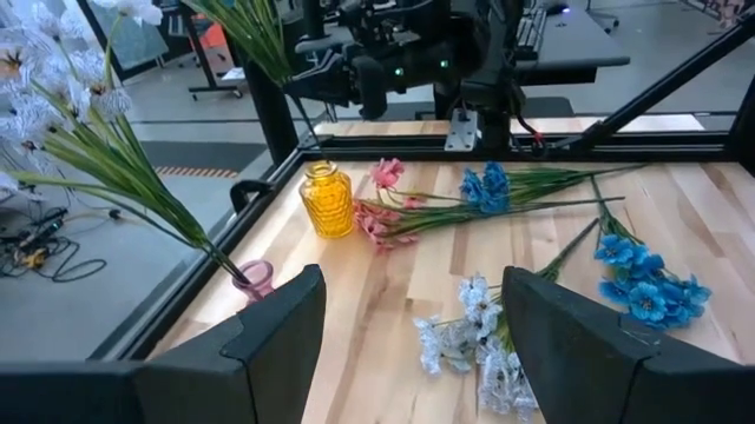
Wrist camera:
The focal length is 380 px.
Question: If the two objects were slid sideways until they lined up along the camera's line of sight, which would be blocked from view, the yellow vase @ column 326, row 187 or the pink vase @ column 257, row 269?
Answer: the yellow vase

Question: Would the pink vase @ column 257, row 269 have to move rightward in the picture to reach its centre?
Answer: yes

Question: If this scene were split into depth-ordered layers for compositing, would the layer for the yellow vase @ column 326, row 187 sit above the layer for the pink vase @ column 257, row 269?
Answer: no

